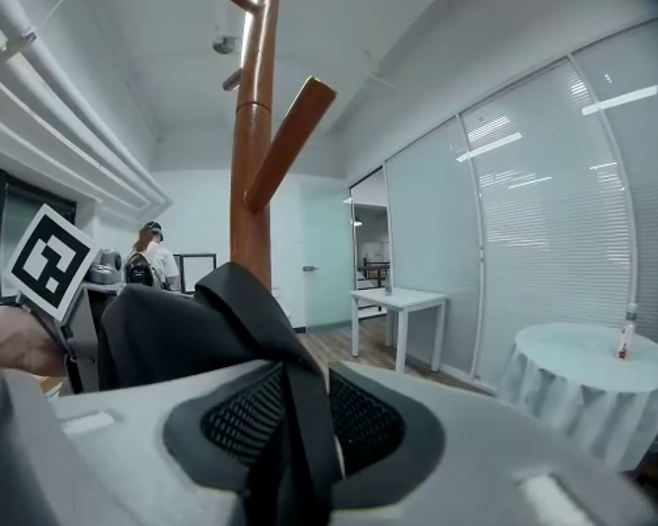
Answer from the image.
Answer this for the image: the spot at (291, 175) closer to the camera than the spot at (403, 260)?
Answer: no
From where the camera is, is the spot at (252, 97) the more distant one compared to the spot at (349, 327)?
Answer: no
For the spot at (211, 217) and the spot at (258, 87), whose distance to the camera is larger?
Answer: the spot at (211, 217)
how far away is the spot at (434, 131) from the camera in this shot
Answer: 1.71 m
Distance between the spot at (252, 97) and the spot at (434, 131) please
Answer: 2.26 m
how far apart the spot at (211, 217) and the spot at (349, 327)
Answer: 2.81 m
What is the true 3D distance from the spot at (258, 87) to the spot at (291, 175)?
Answer: 3.01 m
